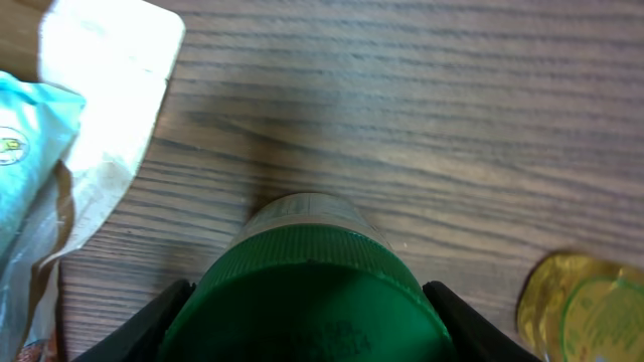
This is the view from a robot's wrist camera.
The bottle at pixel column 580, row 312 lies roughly 5 inches from the fingertips.
